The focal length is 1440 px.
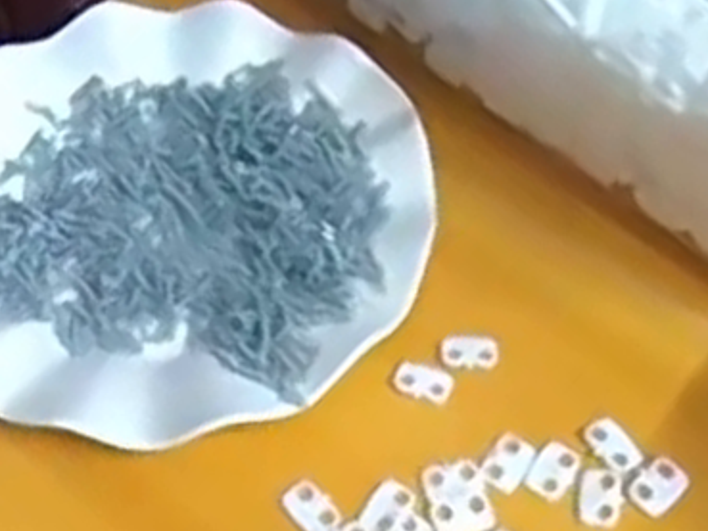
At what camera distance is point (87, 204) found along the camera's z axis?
508 millimetres

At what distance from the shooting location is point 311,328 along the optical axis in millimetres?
466

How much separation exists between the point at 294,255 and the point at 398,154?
0.054 metres

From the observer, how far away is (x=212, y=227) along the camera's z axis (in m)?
0.502

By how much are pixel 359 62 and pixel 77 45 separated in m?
0.107

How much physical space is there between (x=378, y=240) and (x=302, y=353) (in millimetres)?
53

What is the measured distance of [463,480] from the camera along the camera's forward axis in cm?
45.5

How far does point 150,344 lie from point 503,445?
0.392 ft

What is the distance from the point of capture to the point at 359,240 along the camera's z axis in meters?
0.488

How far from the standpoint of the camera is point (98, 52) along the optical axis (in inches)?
21.08

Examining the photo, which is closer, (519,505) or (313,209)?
(519,505)

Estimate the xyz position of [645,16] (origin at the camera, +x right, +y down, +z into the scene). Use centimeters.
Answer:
(9.2, -8.0, 46.6)

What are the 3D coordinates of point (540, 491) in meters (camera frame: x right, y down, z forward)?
(0.057, 0.069, 0.454)

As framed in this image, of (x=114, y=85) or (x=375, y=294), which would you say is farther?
(x=114, y=85)

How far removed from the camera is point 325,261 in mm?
482

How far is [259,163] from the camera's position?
51.1cm

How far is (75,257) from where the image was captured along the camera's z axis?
492 millimetres

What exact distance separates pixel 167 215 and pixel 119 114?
51 mm

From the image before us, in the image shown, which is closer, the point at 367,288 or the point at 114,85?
the point at 367,288

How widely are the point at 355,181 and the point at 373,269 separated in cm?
4.0

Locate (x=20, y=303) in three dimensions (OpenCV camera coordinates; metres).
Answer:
(-0.113, 0.013, 0.482)
